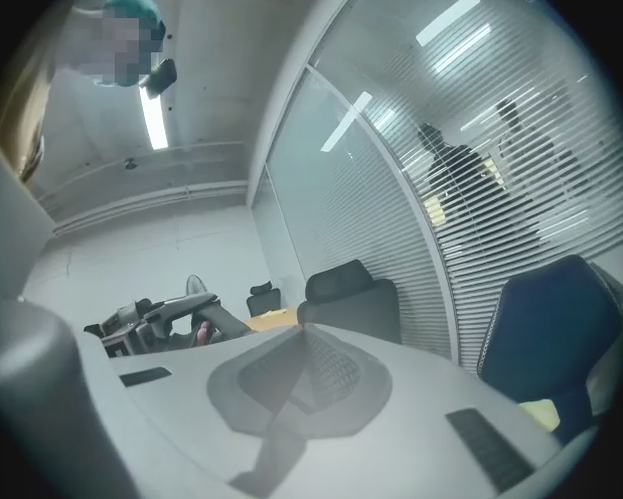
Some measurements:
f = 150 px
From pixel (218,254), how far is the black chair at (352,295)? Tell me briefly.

Somewhere around 2308 millimeters.

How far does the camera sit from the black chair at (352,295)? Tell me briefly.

728 millimeters or so.

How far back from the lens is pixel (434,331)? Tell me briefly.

Its depth is about 545 millimeters.

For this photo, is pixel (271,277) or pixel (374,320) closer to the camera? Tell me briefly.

The nearer one is pixel (374,320).

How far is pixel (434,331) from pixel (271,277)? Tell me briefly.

Best guess: 2171 millimeters.

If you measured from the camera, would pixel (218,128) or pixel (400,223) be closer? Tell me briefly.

Pixel (400,223), I think.

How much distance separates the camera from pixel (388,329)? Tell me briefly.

The camera is 571 millimeters from pixel (388,329).

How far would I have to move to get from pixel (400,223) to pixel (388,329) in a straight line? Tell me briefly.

I get 463 millimeters.

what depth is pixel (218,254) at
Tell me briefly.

Its depth is about 2259 millimeters.

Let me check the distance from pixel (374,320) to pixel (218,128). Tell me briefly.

I get 3093 millimeters.

